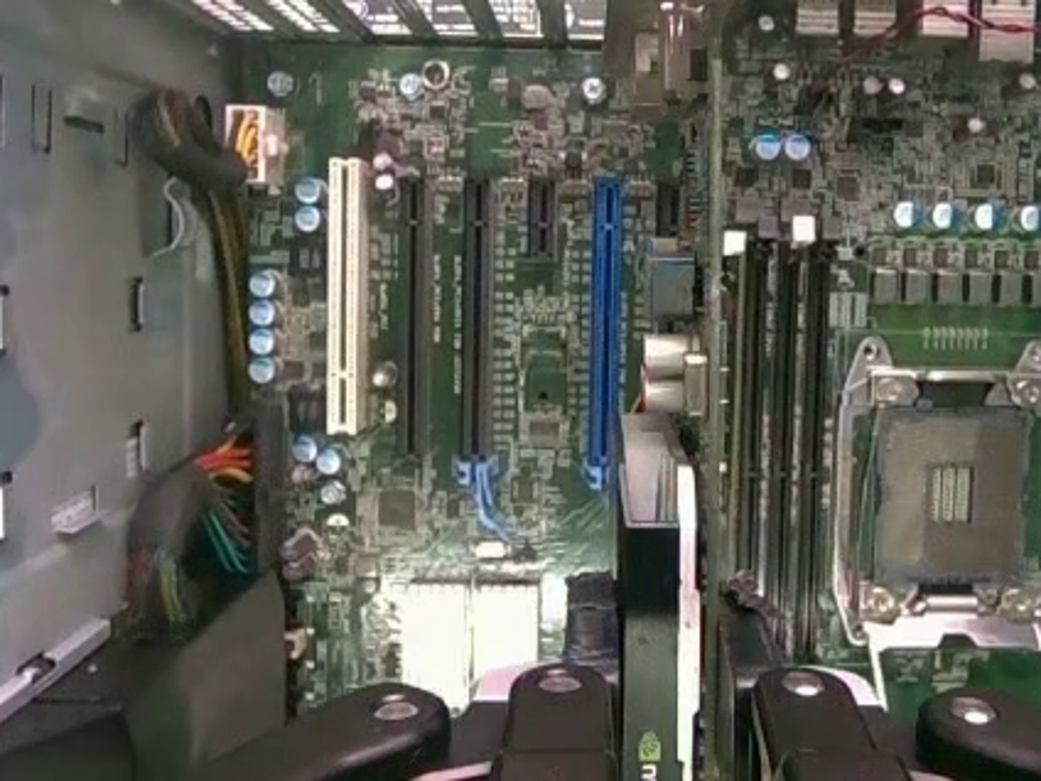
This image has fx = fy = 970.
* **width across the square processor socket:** 49 mm
